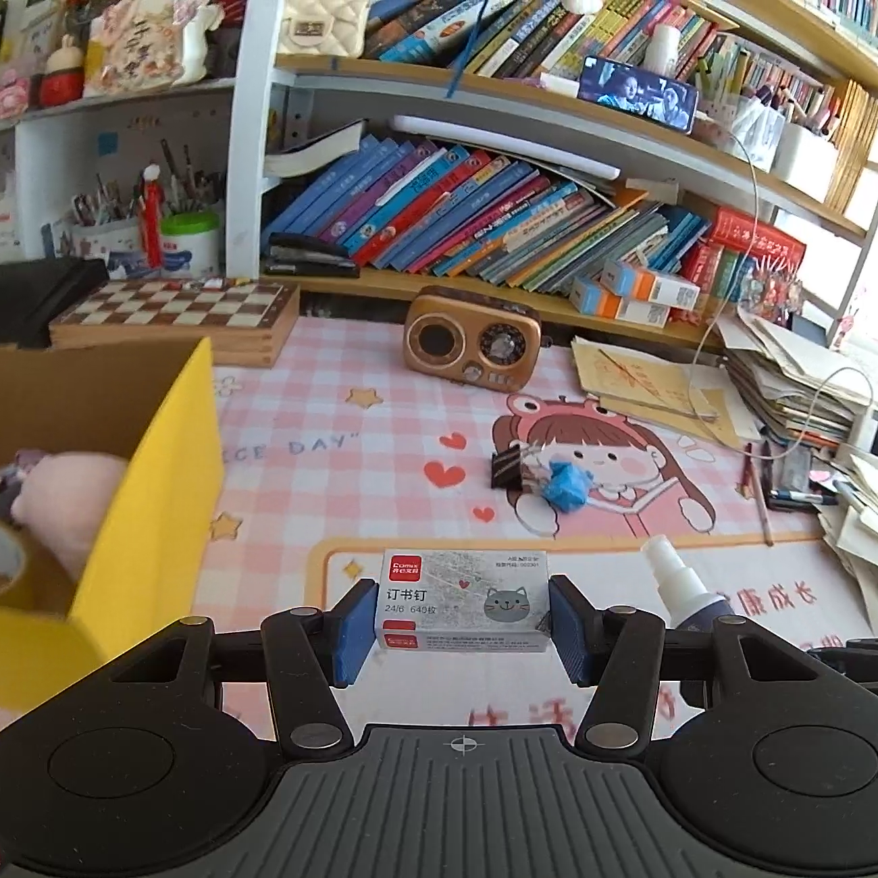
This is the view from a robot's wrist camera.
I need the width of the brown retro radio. That'd be about 90 millimetres.
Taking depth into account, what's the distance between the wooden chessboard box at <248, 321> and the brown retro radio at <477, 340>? About 234 millimetres.
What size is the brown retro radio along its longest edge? 137 millimetres.
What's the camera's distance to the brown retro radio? It's 493 millimetres away.
